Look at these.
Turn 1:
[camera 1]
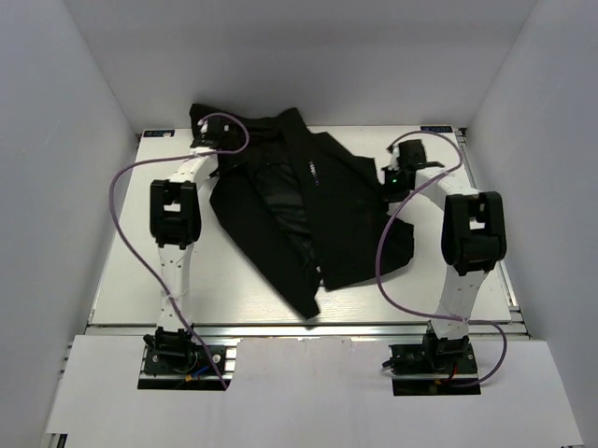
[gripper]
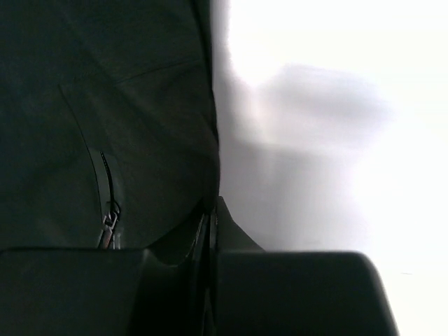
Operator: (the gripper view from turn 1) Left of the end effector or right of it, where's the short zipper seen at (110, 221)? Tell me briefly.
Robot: Left, I think.
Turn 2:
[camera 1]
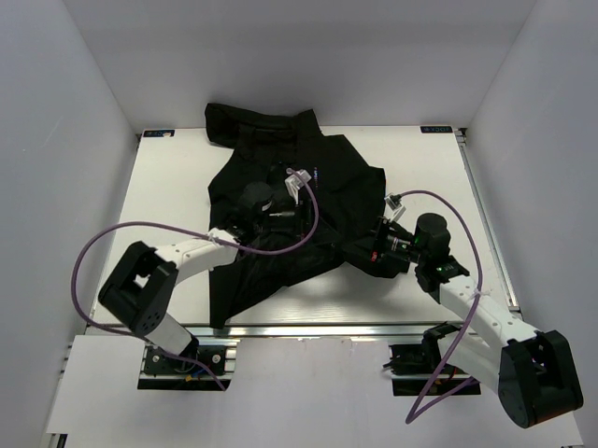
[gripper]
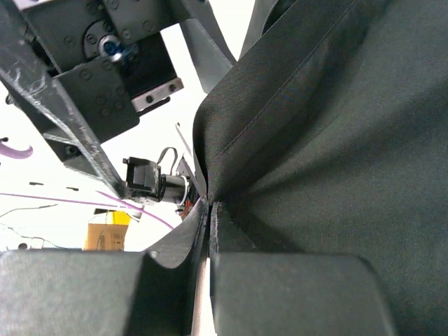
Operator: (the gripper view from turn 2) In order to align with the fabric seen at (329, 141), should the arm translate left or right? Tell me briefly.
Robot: The fabric seen at (329, 141)? right.
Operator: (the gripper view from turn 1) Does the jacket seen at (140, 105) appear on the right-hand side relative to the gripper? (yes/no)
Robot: no
